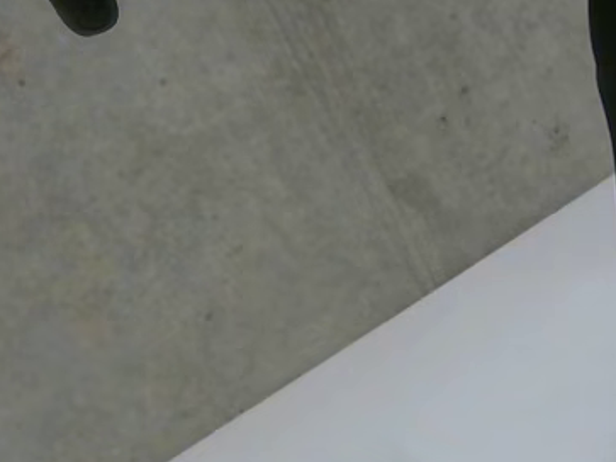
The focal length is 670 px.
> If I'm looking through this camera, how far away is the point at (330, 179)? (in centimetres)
67.6 cm.
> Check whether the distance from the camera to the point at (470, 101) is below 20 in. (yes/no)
No.
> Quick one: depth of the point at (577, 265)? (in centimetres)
It's roughly 57.9 cm from the lens.
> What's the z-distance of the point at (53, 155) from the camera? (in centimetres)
About 62.5 cm.
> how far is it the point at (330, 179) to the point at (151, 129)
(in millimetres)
Looks like 180 mm.
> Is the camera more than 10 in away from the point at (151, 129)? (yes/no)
Yes.
